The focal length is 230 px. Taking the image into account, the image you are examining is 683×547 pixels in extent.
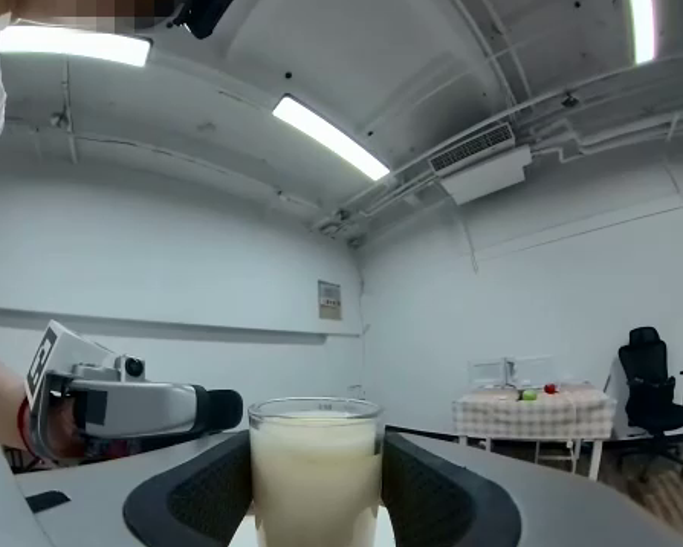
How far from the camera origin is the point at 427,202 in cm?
319.0

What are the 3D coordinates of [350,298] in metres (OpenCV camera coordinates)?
(0.149, 0.398, 3.679)

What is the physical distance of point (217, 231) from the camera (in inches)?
94.63

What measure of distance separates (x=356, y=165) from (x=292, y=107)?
80.4 cm

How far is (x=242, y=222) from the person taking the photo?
2663 mm

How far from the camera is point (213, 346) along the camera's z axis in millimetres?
2039

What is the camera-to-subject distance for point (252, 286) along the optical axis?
2525mm

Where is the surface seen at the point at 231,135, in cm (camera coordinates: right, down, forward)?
(-109.1, -147.9, 213.7)

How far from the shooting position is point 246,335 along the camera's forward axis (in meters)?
2.341

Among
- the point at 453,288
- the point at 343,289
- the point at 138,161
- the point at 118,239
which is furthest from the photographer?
the point at 343,289

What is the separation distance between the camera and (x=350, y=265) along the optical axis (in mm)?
3905

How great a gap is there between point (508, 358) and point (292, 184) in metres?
2.992

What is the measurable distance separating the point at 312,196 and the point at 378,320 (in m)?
2.039

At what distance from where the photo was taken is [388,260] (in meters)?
3.621

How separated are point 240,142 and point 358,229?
216.4 centimetres

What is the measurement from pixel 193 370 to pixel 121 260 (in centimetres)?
126.0

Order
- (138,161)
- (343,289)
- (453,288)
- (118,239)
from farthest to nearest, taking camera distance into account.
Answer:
(343,289) > (453,288) > (138,161) > (118,239)

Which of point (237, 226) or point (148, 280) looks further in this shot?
point (237, 226)

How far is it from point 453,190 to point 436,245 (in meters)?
0.802

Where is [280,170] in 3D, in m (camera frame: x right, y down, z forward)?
(-0.718, -1.278, 2.720)

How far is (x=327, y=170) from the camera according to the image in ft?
9.264

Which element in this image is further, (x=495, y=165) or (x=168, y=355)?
(x=495, y=165)

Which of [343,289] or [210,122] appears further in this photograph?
[343,289]
